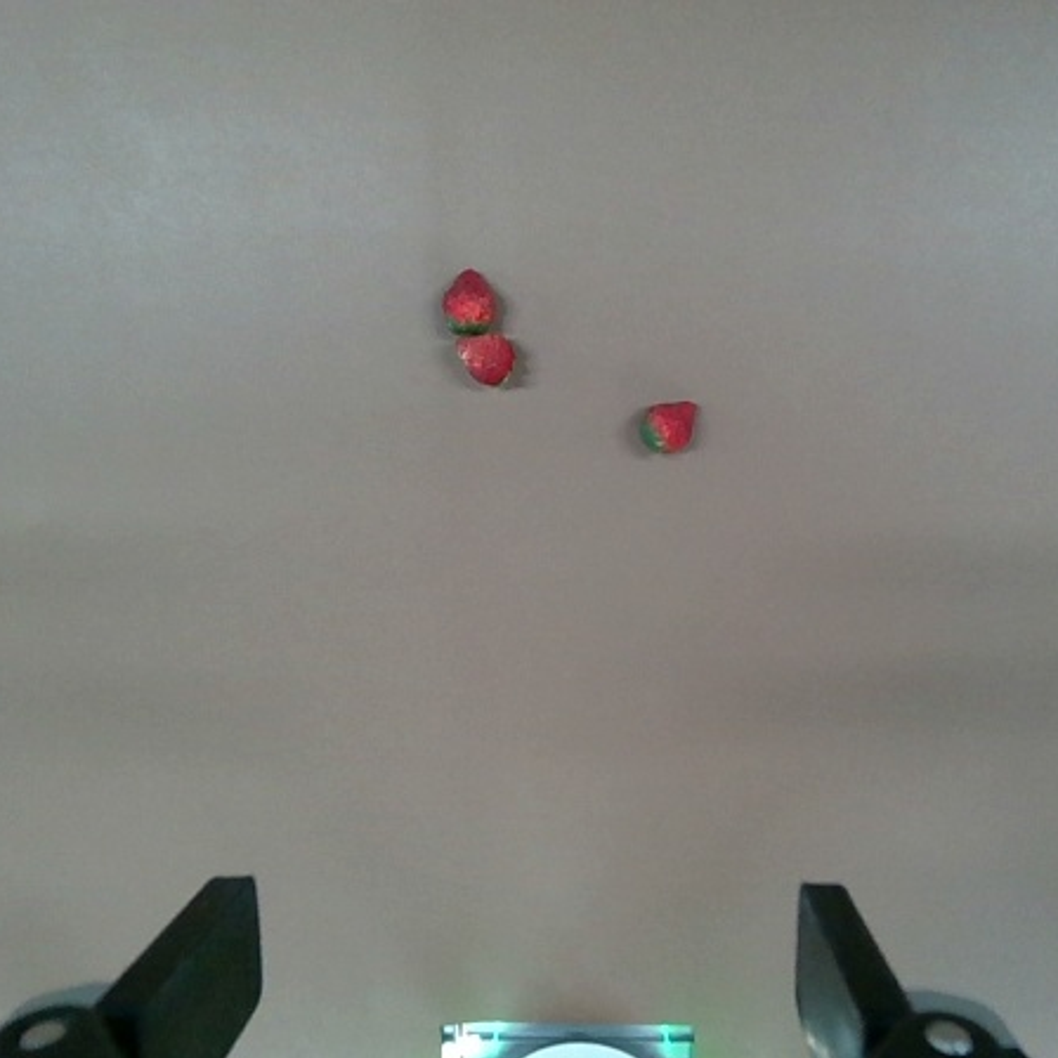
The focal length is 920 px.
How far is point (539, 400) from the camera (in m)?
0.58
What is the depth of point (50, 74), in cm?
53.2
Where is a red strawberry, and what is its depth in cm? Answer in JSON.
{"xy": [468, 305], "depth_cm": 54.1}
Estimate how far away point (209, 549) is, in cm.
60.9
